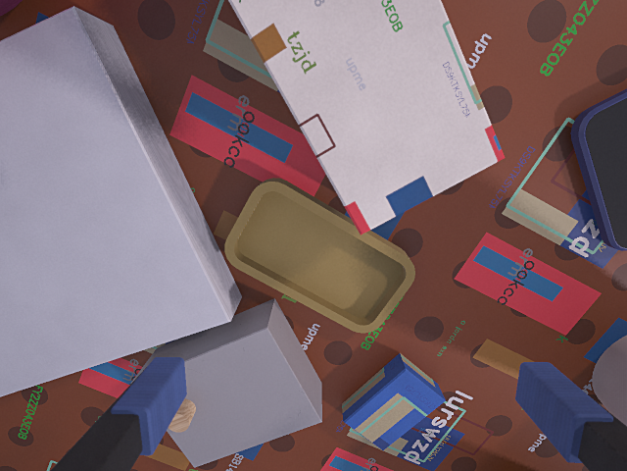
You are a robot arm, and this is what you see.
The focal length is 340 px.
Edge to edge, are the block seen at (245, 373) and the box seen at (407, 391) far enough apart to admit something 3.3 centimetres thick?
no
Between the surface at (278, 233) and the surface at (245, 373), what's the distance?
~7.3 centimetres
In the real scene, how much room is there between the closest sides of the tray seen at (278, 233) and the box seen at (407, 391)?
~2.9 centimetres
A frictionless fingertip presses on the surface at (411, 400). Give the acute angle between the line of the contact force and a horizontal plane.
~90°
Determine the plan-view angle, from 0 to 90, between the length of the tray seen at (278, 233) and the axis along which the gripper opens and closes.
~30°
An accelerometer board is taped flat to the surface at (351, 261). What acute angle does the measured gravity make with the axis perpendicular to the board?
~0°
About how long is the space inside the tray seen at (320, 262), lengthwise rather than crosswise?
~8.4 centimetres
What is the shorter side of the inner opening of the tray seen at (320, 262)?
~4.1 centimetres
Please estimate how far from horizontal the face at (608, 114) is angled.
~0°
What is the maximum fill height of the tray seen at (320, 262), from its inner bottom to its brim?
~0.8 centimetres
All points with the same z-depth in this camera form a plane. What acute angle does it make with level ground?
~17°
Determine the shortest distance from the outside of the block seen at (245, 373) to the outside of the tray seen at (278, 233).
~1.1 centimetres
